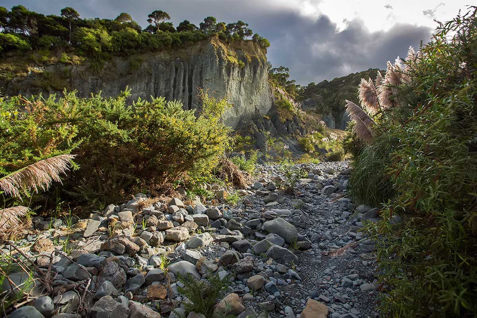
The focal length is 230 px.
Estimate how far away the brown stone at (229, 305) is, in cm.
213.1
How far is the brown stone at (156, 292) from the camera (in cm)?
232.2
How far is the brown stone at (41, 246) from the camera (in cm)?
281.2
